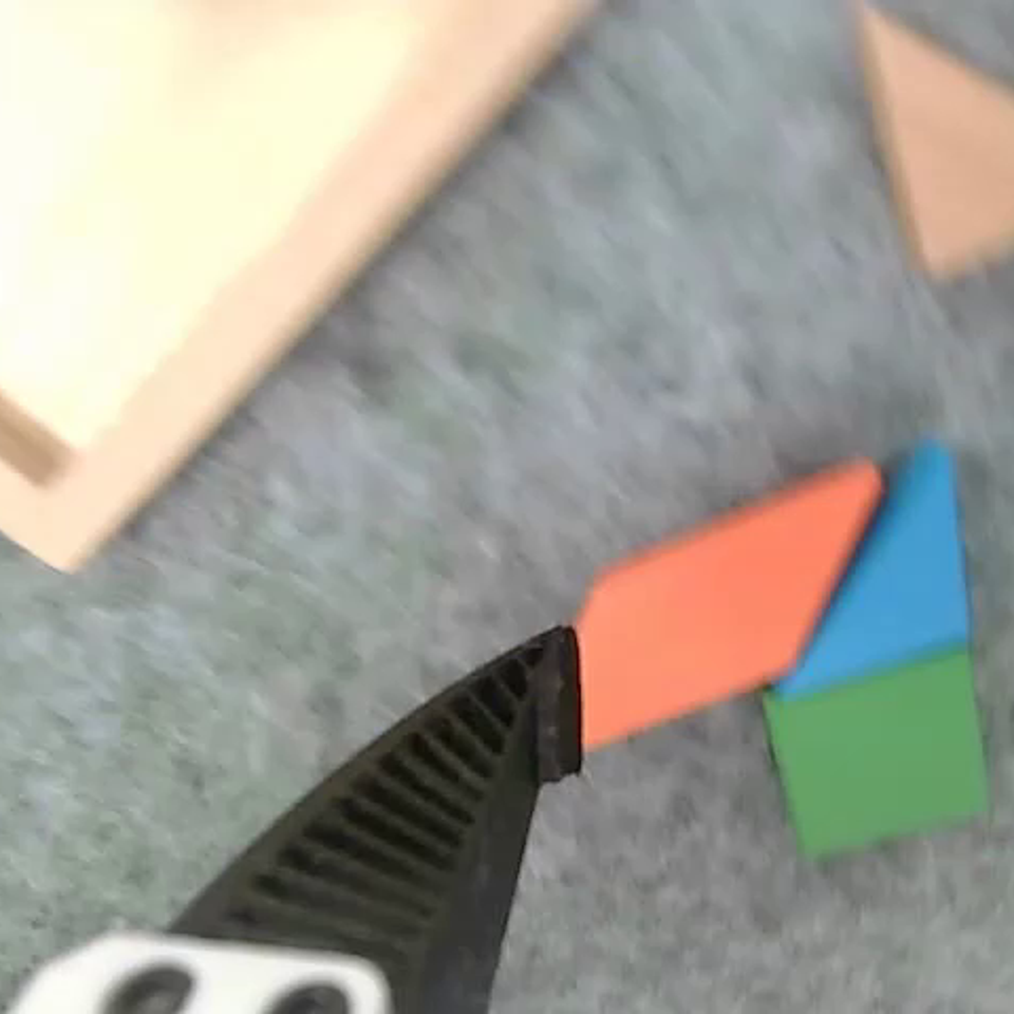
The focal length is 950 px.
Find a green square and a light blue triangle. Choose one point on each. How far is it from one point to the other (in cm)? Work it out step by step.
Green square: at (879, 748), depth ≈ 16.6 cm
Light blue triangle: at (903, 581), depth ≈ 15.5 cm
Gap in the image plane ≈ 3.0 cm
Depth gap = 16.6 − 15.5 = 1.1 cm
Straight-line distance = √(gap in the image plane² + depth gap²) = √(3.0² + 1.1²) = 3.2 cm
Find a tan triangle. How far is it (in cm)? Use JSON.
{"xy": [977, 159], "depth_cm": 13.3}
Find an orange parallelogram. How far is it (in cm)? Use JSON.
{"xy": [723, 603], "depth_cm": 15.5}
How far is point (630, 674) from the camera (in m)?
0.158
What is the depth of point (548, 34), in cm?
12.5
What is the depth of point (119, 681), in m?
0.161
